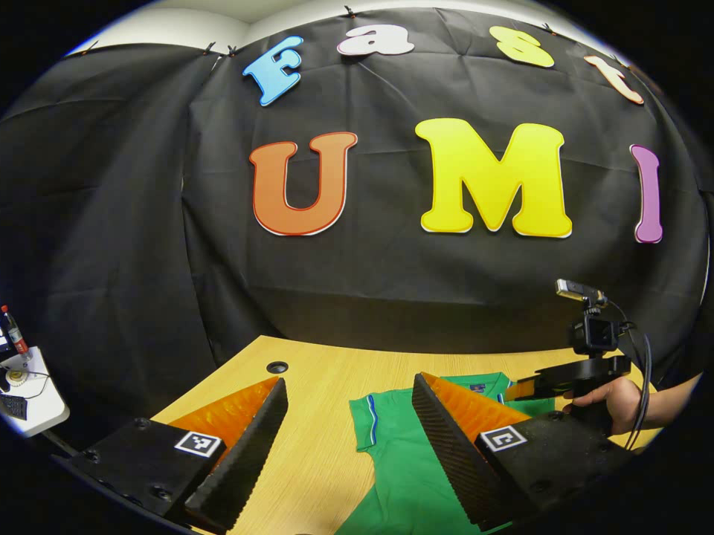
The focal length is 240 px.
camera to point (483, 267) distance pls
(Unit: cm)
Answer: 44.9
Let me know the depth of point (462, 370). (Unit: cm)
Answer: 46.7
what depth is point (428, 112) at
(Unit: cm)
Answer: 38.5
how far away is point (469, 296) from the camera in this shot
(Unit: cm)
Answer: 47.2
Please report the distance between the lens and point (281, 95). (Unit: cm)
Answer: 43.7
